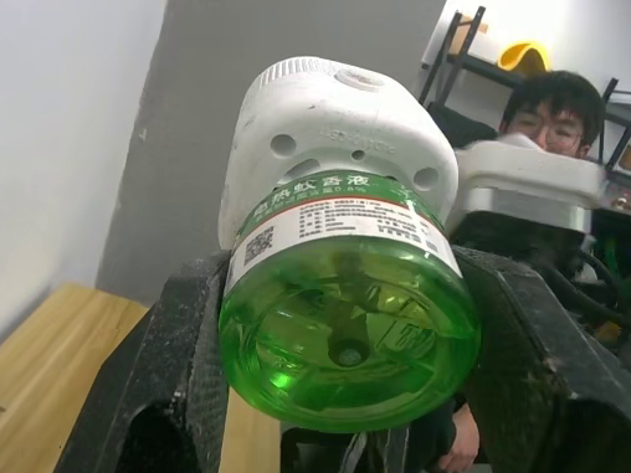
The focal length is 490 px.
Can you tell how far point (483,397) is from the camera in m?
0.079 m
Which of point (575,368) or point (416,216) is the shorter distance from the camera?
point (575,368)
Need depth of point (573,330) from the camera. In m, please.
0.067 m
